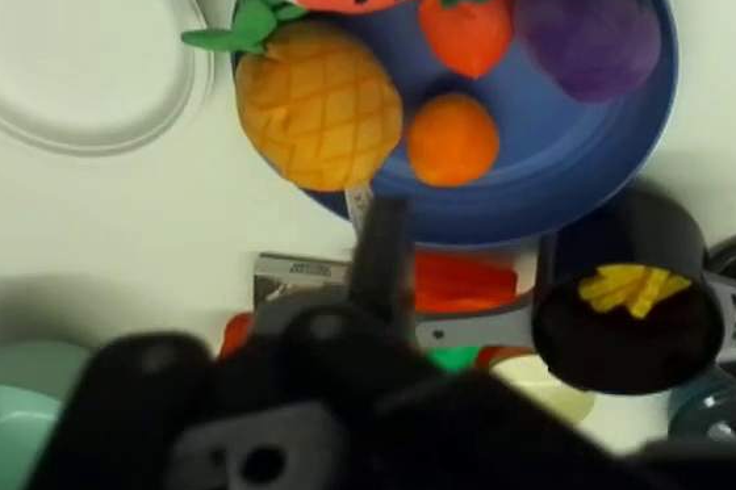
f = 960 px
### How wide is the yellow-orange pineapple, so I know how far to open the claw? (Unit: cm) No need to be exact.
8 cm

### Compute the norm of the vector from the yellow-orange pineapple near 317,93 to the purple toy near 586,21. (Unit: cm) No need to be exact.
14 cm

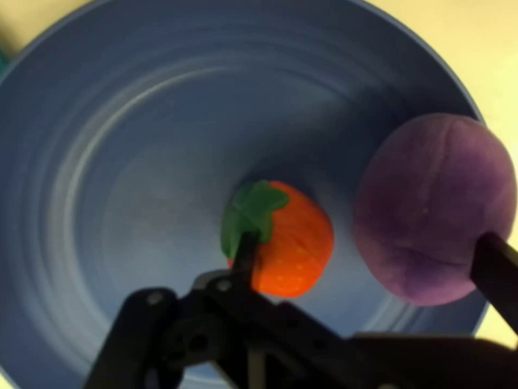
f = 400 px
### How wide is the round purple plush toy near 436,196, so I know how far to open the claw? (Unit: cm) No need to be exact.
5 cm

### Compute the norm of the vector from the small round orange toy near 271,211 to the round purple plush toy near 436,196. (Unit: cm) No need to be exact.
7 cm

